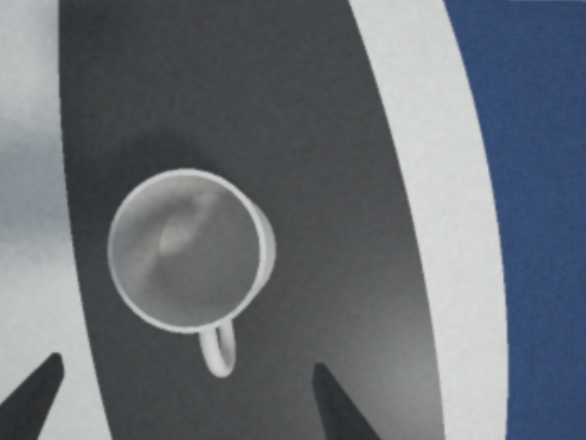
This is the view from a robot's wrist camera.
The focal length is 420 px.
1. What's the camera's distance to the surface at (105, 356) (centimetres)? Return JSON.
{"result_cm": 30.0}
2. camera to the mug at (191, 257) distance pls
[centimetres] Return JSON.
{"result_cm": 30.0}
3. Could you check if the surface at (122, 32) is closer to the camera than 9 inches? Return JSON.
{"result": false}
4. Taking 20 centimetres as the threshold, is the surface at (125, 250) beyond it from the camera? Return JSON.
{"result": true}
